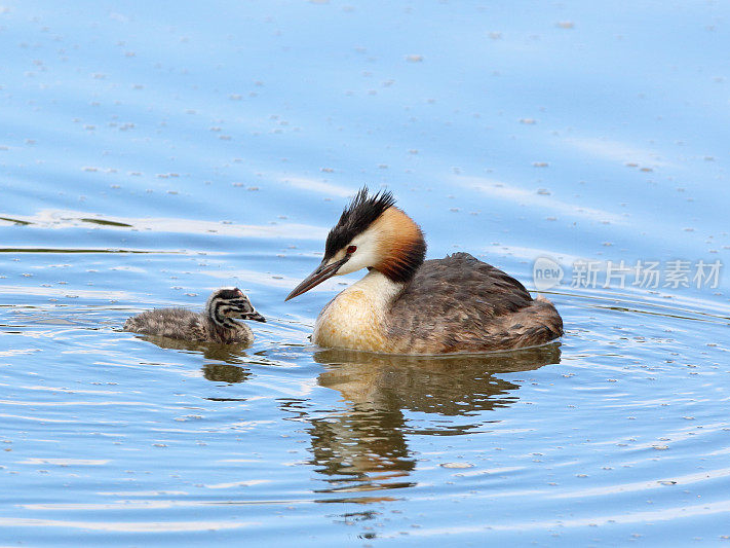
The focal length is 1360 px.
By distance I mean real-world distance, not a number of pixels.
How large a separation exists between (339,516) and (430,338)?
147 inches

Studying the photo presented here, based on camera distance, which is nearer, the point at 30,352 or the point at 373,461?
the point at 373,461

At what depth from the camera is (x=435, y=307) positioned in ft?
38.3

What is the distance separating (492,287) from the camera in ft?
39.4

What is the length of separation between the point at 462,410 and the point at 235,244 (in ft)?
14.1

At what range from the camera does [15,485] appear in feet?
26.7

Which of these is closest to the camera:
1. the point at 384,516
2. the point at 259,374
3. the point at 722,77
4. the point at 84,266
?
the point at 384,516

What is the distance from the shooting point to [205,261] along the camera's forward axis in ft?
43.5

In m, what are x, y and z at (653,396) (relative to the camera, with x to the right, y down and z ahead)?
(2.21, 0.94, 10.45)

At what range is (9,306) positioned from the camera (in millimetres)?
11779

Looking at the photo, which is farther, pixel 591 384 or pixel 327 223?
pixel 327 223

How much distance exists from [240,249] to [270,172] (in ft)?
5.79

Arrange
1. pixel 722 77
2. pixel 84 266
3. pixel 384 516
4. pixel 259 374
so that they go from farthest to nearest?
pixel 722 77
pixel 84 266
pixel 259 374
pixel 384 516

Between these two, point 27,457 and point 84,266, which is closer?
point 27,457

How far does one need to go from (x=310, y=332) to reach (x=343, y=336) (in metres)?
0.61

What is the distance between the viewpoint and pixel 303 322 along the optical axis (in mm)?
12221

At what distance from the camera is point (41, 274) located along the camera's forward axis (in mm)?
12663

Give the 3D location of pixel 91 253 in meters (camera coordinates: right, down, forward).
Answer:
(-2.66, -0.20, 13.24)

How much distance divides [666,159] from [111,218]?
20.5ft

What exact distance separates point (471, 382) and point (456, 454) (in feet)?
6.13

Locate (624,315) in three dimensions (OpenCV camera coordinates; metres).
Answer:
(2.40, 0.38, 12.61)

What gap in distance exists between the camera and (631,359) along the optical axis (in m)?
11.4

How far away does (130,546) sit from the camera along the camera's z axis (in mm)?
7467
